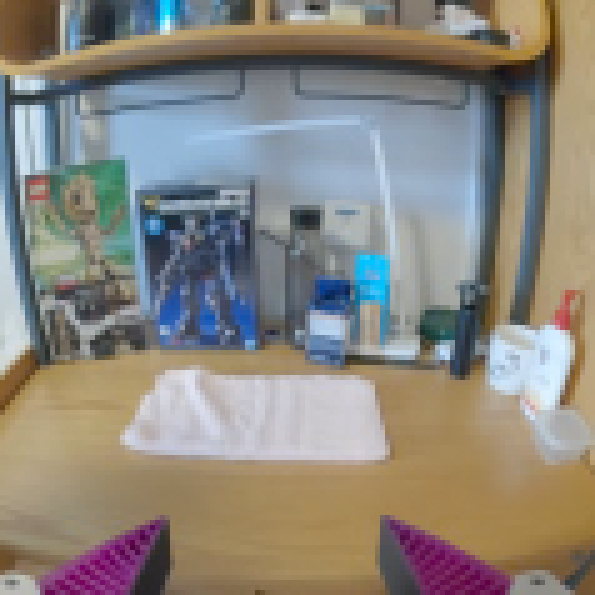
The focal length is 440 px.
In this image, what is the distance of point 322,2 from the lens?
2.179 ft

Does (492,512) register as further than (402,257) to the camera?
No

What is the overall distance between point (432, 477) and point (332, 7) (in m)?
0.637

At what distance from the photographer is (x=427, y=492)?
465 mm

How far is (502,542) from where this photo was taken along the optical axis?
15.11 inches

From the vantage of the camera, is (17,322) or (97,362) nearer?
(97,362)

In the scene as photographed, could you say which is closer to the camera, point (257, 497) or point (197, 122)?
point (257, 497)

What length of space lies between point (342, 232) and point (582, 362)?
498mm

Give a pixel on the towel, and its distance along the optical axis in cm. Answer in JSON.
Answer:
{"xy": [257, 417], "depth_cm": 59.0}

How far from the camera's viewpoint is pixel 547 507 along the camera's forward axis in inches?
16.60

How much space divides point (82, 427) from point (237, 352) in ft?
1.045

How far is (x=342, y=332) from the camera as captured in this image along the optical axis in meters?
0.718

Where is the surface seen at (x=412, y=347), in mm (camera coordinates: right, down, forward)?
(210, 86, 776)

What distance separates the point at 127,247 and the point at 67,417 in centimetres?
31.6

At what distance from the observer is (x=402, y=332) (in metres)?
0.811

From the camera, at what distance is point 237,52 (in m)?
0.624

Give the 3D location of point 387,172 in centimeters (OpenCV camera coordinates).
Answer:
(18.2, -25.5, 84.8)

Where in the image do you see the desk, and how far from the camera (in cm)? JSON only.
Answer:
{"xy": [82, 497], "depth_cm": 44.2}

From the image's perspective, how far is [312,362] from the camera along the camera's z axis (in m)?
0.763

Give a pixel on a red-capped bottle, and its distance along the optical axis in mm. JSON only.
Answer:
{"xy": [567, 317], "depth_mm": 537}
